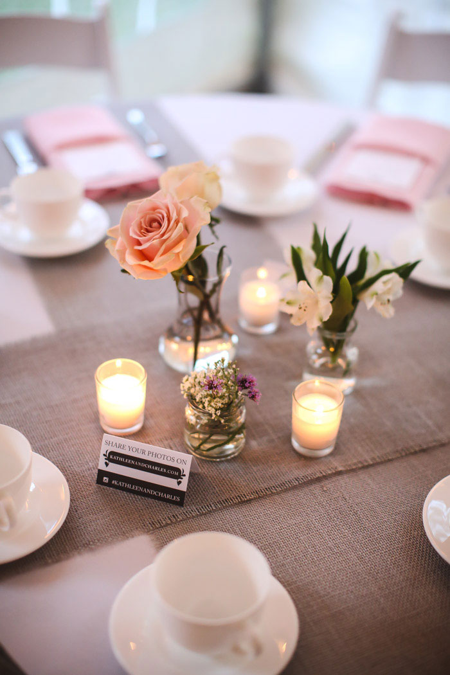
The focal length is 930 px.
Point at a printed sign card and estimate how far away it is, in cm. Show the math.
Position in the image: (145, 470)
Opposite edges: (100, 458), (187, 481)
Apparent span = √((187 - 100)² + (481 - 458)²) = 90 px
True span ≈ 8.9 cm
Distance from the camera = focal length × true span / apparent span = 930 × 8.9 / 90 = 92.0 cm
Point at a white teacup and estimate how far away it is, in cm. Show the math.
Position in the image: (211, 593)
Opposite edges: (188, 535), (238, 653)
Apparent span = √((238 - 188)² + (653 - 535)²) = 128 px
True span ≈ 11.0 cm
Distance from the camera = focal length × true span / apparent span = 930 × 11.0 / 128 = 79.9 cm
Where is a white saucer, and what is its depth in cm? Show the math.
Position in the image: (276, 202)
Opposite edges: (220, 202), (317, 194)
Apparent span = √((317 - 220)² + (202 - 194)²) = 97 px
True span ≈ 14.5 cm
Distance from the camera = focal length × true span / apparent span = 930 × 14.5 / 97 = 139.0 cm
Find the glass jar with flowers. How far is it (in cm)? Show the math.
Position in the image: (185, 258)
Opposite edges: (164, 173), (201, 366)
Apparent span = √((201 - 164)² + (366 - 173)²) = 197 px
True span ≈ 20.1 cm
Distance from the camera = focal length × true span / apparent span = 930 × 20.1 / 197 = 94.9 cm
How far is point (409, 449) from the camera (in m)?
0.993
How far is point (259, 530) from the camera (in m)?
0.899
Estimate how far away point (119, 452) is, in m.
0.930
